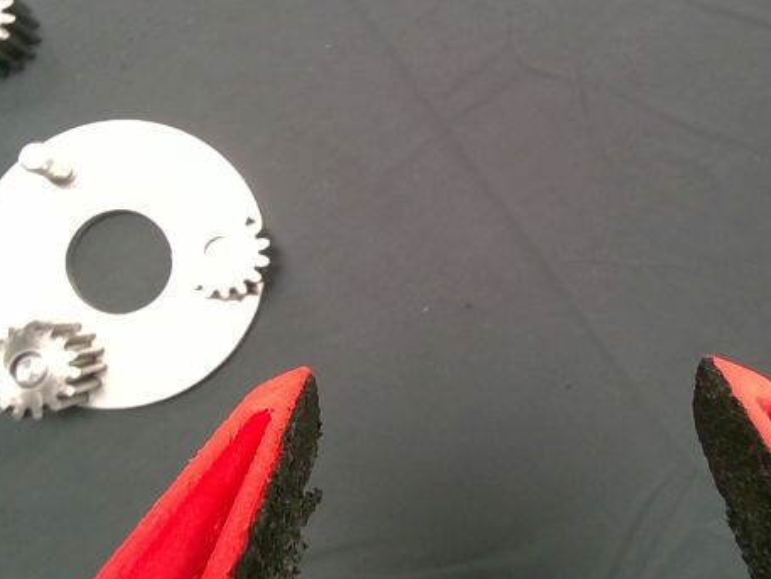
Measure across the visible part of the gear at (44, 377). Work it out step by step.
Physical span ~ 3.8 cm
Edge pixels: (27, 325), (55, 410)
Span in pixels = sqrt((55 - 27)**2 + (410 - 325)**2) = 89 px
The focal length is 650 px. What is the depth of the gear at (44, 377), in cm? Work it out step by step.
Distance = focal length * physical span / span in pixels = 650 * 3.8 / 89 = 27.8 cm
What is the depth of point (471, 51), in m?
0.348
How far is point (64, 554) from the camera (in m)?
0.298
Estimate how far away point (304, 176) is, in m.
0.330
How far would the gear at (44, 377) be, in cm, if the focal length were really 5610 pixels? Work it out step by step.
Distance = focal length * physical span / span in pixels = 5610 * 3.8 / 89 = 239.5 cm
